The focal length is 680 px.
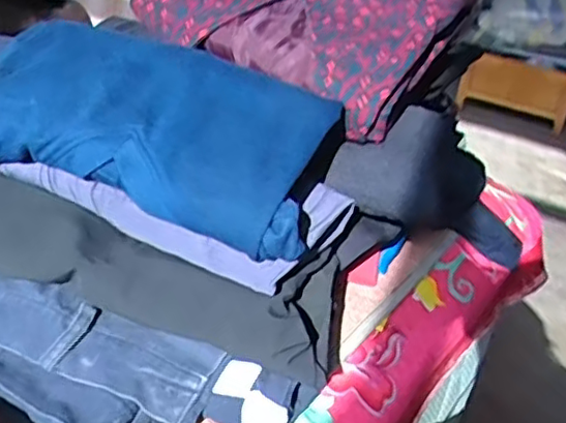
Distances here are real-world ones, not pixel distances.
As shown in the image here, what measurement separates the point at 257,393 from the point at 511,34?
2.22 meters

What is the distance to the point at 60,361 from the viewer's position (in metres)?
0.42

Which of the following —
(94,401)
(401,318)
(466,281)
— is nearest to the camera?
(94,401)

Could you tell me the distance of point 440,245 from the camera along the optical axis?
0.69 m

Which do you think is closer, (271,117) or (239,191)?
(239,191)

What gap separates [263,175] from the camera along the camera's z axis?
437 mm

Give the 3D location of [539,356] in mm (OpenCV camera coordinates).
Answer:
(497, 281, 1330)

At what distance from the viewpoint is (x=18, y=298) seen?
0.45 meters

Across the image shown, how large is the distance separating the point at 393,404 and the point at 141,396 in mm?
194

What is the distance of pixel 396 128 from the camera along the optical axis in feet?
1.83

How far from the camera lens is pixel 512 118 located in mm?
2258

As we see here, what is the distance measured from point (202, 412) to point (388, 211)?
211 millimetres

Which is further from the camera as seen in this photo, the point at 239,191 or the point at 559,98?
the point at 559,98

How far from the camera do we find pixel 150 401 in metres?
0.41

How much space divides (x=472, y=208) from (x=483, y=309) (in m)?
0.10

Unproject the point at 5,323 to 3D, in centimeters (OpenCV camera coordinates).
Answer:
(-18.1, 7.3, 43.9)

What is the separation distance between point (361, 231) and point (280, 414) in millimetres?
198

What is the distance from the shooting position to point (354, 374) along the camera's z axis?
51.4cm

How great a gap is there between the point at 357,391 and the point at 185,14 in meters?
0.33

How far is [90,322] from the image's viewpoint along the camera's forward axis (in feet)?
1.44

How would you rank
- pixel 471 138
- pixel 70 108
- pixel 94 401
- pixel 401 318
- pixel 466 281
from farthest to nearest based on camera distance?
1. pixel 471 138
2. pixel 466 281
3. pixel 401 318
4. pixel 70 108
5. pixel 94 401

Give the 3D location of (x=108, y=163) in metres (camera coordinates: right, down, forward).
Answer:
(-0.114, -0.031, 0.441)

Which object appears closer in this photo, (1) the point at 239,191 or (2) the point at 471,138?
(1) the point at 239,191
